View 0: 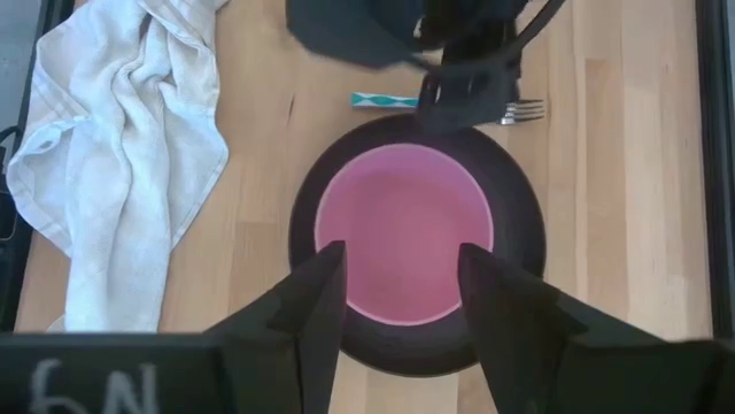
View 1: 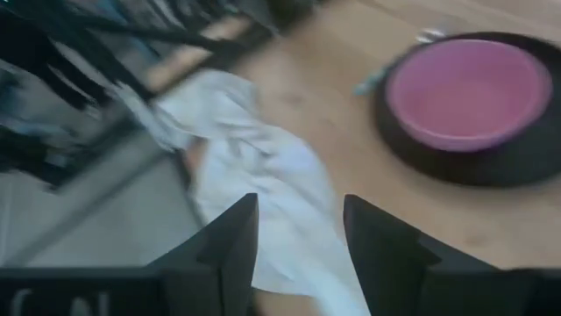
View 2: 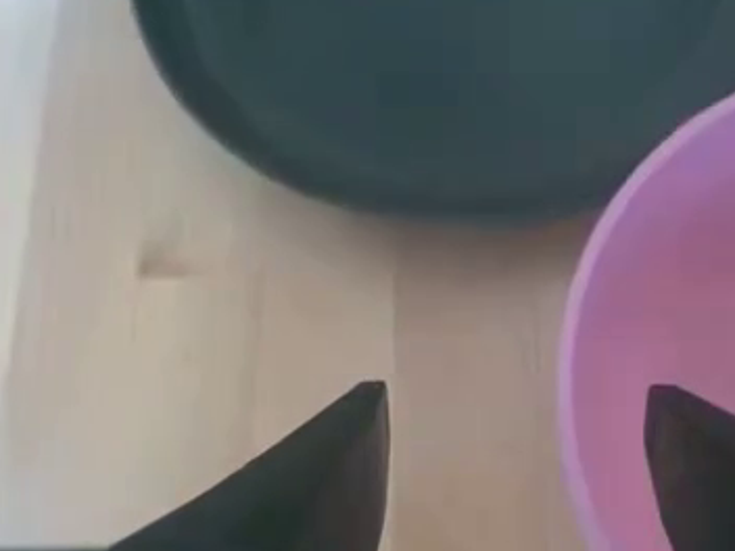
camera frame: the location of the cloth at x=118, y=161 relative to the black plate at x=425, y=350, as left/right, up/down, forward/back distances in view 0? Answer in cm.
29.0 centimeters to the left; 18.0 centimeters up; 1.1 centimeters back
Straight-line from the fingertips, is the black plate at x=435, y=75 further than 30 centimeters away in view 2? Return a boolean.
false
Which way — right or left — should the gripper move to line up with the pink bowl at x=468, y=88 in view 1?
right
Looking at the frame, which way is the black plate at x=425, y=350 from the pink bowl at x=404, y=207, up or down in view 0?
down
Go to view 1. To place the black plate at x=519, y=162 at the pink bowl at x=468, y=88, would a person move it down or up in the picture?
up
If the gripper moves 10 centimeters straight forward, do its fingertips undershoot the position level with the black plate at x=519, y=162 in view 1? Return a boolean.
true
